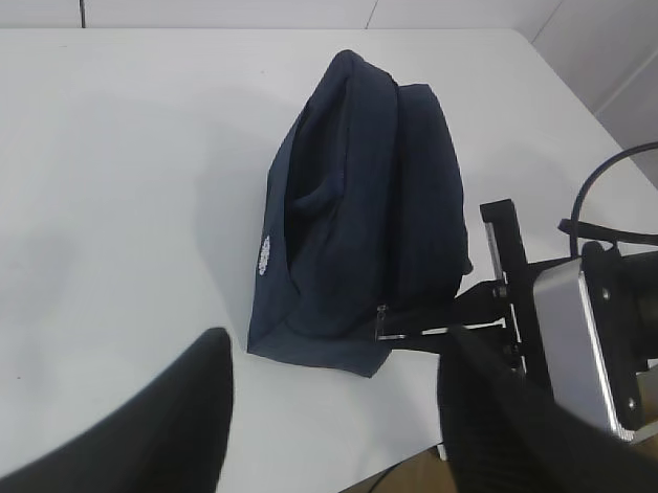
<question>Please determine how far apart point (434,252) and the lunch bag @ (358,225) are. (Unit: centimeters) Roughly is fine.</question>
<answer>5</answer>
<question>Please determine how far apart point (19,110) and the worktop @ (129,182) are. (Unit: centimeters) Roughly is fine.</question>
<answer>13</answer>
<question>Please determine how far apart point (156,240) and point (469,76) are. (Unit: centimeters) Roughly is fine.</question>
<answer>56</answer>
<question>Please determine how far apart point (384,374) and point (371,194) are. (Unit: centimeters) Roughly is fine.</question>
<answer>24</answer>
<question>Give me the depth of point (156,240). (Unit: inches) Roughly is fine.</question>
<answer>19</answer>
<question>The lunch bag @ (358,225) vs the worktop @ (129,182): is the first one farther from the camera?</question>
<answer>no</answer>
